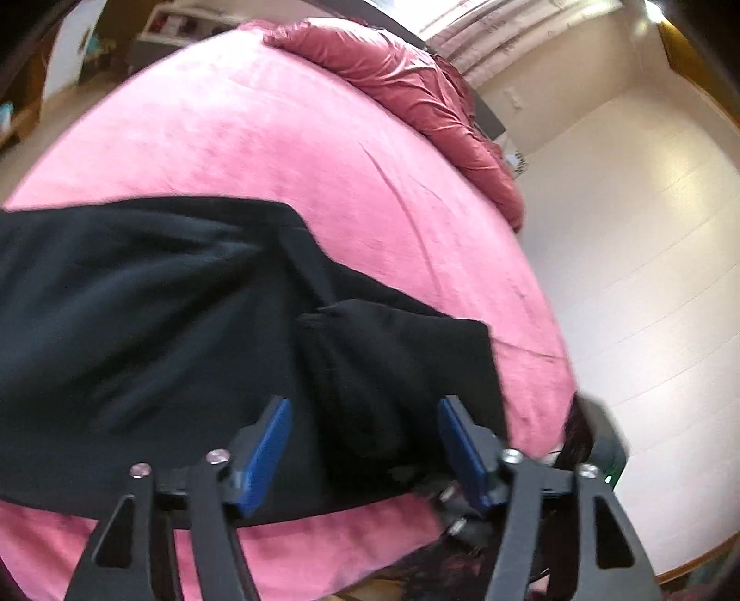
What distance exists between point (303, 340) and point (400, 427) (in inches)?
3.81

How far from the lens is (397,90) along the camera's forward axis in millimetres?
830

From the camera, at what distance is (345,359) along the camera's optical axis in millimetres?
201

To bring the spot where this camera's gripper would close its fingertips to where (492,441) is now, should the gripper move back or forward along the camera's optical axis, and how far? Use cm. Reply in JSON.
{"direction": "back", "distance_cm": 4.5}

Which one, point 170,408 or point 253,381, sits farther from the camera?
point 253,381

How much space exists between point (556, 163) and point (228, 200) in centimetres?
272.0

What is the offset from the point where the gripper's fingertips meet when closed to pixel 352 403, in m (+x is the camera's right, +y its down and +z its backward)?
(-0.008, 0.022, -0.062)

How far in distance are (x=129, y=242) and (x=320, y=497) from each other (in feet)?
0.716

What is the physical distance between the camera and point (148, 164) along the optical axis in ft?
0.613

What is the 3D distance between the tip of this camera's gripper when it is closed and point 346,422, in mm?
75

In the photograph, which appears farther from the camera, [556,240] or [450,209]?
[556,240]

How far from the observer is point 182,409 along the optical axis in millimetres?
134

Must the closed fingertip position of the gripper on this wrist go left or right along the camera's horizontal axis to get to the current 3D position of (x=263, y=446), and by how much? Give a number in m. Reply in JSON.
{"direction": "left", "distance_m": 0.033}

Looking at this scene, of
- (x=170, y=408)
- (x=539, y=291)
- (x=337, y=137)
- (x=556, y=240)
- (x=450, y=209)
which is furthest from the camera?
(x=556, y=240)

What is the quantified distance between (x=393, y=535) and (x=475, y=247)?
667 mm

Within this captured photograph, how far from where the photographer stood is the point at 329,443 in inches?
7.64

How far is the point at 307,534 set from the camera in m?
0.164

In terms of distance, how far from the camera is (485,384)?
0.289 metres

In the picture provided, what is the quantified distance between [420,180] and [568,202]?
1.932m

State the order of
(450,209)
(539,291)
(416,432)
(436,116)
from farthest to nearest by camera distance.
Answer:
(539,291)
(436,116)
(450,209)
(416,432)

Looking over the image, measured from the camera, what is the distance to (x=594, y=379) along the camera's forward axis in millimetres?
1299

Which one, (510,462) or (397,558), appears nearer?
(510,462)

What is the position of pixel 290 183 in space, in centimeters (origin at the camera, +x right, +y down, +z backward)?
(-8.6, -16.2, -29.9)

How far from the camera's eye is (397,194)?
480 millimetres

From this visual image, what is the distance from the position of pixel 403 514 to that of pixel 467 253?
545 millimetres

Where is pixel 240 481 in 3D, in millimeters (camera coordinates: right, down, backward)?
(-35, 46, -67)

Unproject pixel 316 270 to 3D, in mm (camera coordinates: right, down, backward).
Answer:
(-39, -42, -232)
